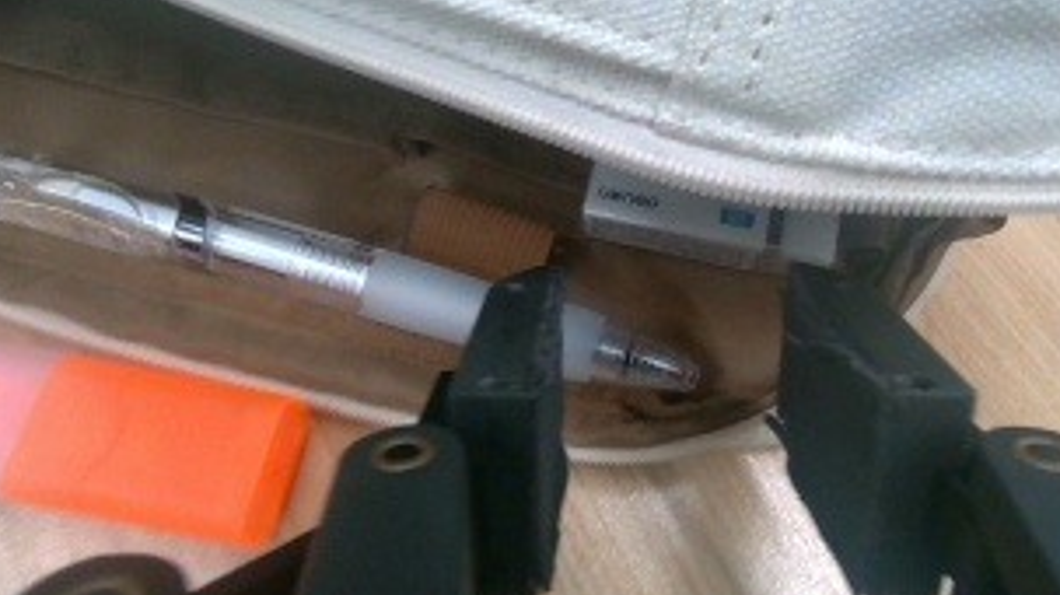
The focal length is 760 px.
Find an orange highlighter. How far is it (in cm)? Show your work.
Pixel: (127, 442)
Endpoints: (62, 507), (90, 359)
Size in the image = sqrt((90 - 62)^2 + (507 - 359)^2) = 151 px
Real size: about 2.3 cm
Depth = focal length * real size / size in the image = 760 * 2.3 / 151 = 11.6 cm
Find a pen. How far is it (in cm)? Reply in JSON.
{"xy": [313, 264], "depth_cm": 13.0}
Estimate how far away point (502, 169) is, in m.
0.143
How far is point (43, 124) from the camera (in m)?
0.151
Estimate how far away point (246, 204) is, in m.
0.145
